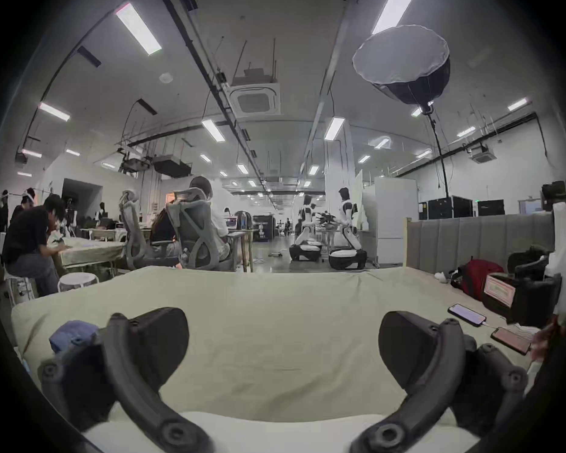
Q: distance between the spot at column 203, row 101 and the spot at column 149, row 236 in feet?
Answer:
Looks like 16.2 ft.
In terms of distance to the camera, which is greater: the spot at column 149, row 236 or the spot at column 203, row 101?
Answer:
The spot at column 203, row 101 is deeper.
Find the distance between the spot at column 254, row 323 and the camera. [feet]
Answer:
Somewhere near 1.5 ft.
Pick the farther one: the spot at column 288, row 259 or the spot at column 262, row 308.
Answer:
The farther one is the spot at column 288, row 259.
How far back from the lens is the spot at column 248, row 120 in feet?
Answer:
The camera is 18.8 ft from the spot at column 248, row 120.
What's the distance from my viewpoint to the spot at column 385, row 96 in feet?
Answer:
It's about 12.5 ft away.
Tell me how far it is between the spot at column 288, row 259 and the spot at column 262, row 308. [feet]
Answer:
It comes to 11.7 ft.
